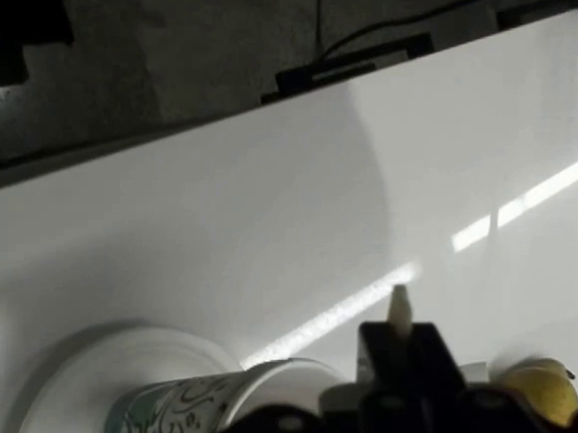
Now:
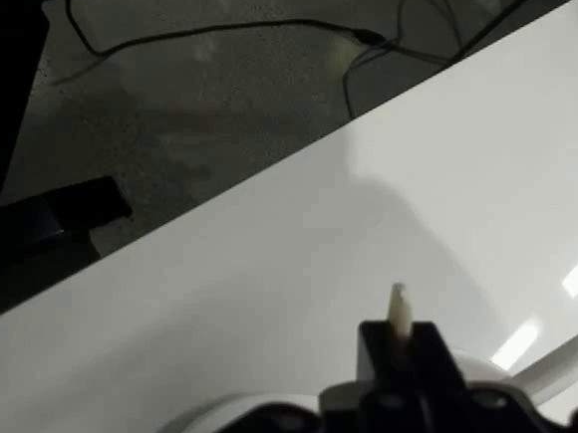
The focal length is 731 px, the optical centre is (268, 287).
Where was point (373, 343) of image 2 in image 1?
on the gripper
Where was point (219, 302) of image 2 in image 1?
[151, 230]
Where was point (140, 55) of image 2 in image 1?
out of view
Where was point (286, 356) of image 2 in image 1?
[193, 291]
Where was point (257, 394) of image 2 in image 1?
[161, 321]
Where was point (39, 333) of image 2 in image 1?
out of view
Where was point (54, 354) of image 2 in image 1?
out of view
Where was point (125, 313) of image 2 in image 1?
[67, 221]
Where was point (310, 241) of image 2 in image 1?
[243, 193]
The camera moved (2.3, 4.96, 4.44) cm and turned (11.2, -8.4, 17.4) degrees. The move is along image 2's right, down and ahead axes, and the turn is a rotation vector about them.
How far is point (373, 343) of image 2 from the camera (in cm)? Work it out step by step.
Match in image 1: it moves with the camera, so can't triangulate
Depth ≈ 15.7 cm
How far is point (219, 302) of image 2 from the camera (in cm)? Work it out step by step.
Match in image 1: (151, 230)
Lens distortion: small
Without the rotation = (151, 230) rotated by (-11.2, 8.4, -17.4) degrees = (267, 393)
Disparity in y = 393 - 302 = 91 px
Pixels from centre = 393 - 287 = 106 px
Depth = (focal length · move down - pixels from centre · move ahead) / disparity = (731 · 4.96 - 106 · 4.44) / 91 = (3625.76 - 470.64) / 91 = 3155.12 / 91 = 34.7 cm
